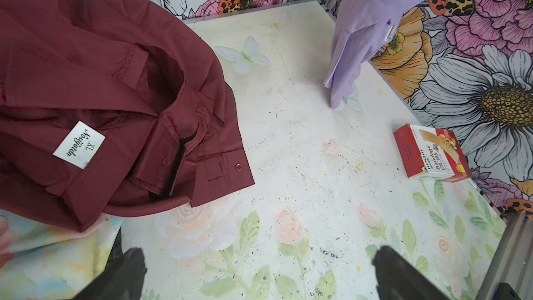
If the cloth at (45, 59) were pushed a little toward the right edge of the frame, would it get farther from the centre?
No

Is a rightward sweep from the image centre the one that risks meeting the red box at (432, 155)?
Yes

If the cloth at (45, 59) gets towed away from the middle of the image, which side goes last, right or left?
Right

